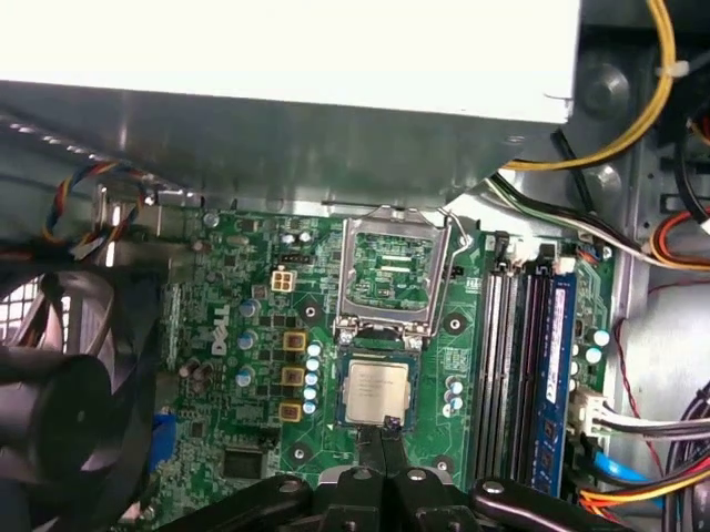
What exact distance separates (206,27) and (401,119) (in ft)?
0.139

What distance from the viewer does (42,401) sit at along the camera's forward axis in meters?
0.119

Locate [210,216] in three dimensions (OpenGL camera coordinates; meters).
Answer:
(-0.076, 0.029, -0.228)

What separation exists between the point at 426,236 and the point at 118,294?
127 millimetres

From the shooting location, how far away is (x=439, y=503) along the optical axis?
9.2cm

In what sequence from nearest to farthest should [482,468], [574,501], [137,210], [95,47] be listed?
[95,47] < [137,210] < [574,501] < [482,468]

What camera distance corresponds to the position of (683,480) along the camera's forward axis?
173 millimetres

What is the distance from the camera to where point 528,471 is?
0.721 feet

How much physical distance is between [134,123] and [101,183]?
0.282 ft

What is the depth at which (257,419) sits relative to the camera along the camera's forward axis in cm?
22.9

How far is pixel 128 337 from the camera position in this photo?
166mm

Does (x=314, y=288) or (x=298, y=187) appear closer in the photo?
(x=298, y=187)

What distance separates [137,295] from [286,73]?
11.5 cm

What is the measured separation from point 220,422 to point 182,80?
189mm

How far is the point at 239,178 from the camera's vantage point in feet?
0.595

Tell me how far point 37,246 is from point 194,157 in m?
0.061

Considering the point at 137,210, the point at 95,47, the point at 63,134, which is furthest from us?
the point at 137,210

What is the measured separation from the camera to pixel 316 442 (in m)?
0.229

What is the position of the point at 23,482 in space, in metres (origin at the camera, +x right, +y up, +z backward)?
(-0.091, -0.058, -0.119)

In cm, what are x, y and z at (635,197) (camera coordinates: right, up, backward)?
(14.9, 3.9, -23.1)

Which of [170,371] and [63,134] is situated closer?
[63,134]

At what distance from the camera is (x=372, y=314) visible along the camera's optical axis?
223 mm

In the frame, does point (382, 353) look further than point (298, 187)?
Yes
